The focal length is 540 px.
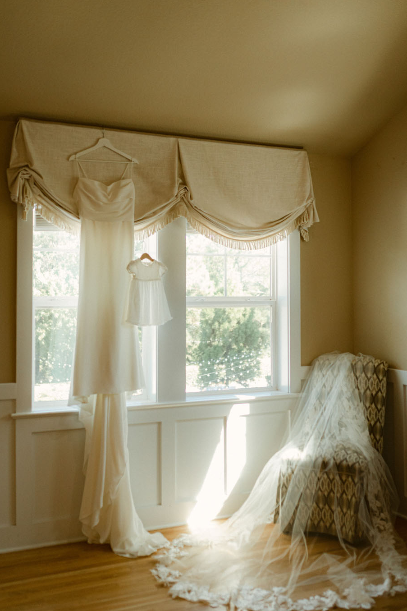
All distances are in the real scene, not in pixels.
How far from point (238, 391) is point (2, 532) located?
1.71 metres

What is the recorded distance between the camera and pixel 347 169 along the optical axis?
13.4ft

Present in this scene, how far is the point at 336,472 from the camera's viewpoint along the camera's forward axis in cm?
315

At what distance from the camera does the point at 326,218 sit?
400cm

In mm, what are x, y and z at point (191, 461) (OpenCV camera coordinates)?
(-76, 1020, 3566)

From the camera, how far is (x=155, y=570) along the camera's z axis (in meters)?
2.87

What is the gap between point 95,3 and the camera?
8.40 feet

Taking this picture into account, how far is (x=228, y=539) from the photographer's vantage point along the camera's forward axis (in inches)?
123

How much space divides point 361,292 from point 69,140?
2.29 meters

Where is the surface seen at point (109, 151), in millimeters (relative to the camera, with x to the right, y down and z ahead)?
(-578, -946, 3342)

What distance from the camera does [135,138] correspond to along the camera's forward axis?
134 inches

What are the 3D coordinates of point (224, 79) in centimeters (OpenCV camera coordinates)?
(12, -131, 315)

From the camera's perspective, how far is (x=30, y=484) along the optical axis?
320 centimetres

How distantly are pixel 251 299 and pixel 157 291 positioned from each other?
2.75ft

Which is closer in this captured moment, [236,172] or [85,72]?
[85,72]

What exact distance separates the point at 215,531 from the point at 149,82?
2.67 meters

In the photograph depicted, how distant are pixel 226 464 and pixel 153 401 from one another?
2.15ft

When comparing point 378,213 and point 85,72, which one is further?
point 378,213

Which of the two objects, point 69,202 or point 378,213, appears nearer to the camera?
point 69,202

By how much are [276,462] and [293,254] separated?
1.44 m

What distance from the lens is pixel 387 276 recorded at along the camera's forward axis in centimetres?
376
